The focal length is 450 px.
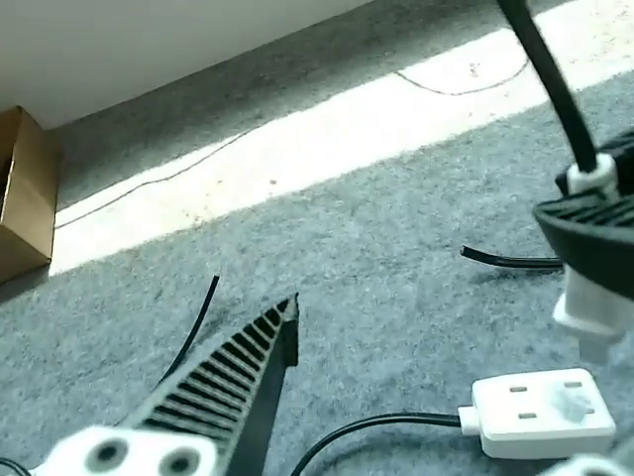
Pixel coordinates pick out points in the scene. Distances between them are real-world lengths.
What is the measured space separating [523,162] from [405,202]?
0.077 metres

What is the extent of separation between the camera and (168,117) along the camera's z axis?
406 millimetres

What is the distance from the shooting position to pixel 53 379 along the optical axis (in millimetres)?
280

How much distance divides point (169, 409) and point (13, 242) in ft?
0.994

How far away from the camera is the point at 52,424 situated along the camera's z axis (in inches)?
10.34

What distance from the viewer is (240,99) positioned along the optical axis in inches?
15.51

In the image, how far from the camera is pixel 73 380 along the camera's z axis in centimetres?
27.6

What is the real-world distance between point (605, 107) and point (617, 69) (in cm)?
3.9

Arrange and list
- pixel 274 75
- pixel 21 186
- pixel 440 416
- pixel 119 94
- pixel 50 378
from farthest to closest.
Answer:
pixel 119 94
pixel 274 75
pixel 21 186
pixel 50 378
pixel 440 416

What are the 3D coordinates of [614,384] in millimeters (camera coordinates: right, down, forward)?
(134, 65, 201)

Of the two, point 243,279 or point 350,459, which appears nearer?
point 350,459

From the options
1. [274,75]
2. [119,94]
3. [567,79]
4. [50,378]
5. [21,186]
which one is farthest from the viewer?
[119,94]

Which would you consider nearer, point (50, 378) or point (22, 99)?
point (50, 378)

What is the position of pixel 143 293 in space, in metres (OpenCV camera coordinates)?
(-0.116, 0.036, 0.300)

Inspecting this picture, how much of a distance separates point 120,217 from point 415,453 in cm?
26.9

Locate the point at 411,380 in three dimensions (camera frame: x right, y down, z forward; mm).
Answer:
(47, 70, 225)

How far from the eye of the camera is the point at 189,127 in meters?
0.390

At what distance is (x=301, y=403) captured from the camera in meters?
0.232

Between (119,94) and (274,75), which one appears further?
(119,94)

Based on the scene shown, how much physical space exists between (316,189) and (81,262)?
18.1cm

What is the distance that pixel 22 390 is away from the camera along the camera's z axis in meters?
0.282

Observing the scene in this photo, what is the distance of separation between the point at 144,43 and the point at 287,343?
0.400 metres

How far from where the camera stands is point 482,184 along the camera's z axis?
0.279 m
